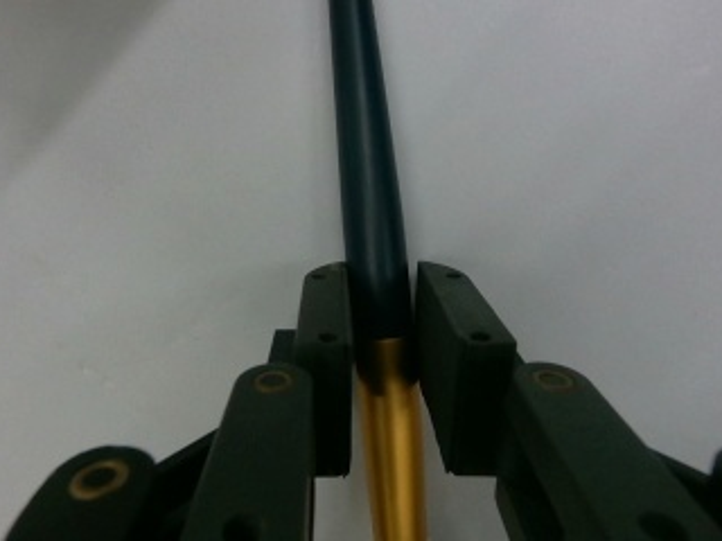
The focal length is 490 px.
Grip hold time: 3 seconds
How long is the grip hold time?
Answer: The grip hold time is 3 seconds.
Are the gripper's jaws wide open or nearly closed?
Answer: Nearly closed
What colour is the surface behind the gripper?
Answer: The surface is a pale grey or off-white.
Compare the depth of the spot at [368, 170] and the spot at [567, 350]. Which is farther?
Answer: It would be the spot at [567, 350].
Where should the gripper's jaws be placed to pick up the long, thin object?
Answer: On either side of its shaft
